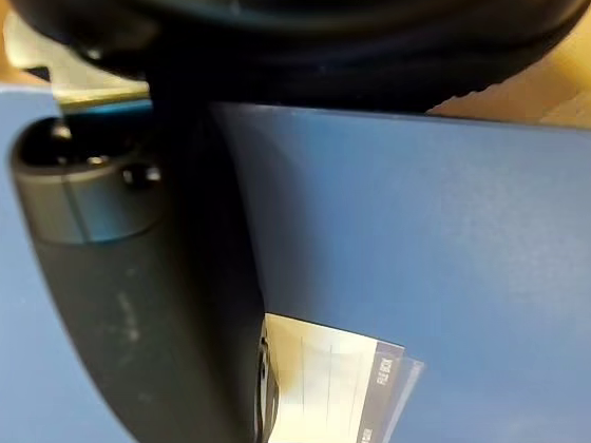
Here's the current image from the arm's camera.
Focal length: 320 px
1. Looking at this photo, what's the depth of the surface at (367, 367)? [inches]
About 3.4 inches.
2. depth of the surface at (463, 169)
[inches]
About 2.2 inches.
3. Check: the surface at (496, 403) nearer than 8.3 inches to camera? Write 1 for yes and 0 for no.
1
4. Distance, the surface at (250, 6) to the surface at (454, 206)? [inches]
About 1.9 inches.
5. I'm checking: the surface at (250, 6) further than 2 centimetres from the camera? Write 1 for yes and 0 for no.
1
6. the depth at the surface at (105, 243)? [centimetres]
About 4.7 centimetres.
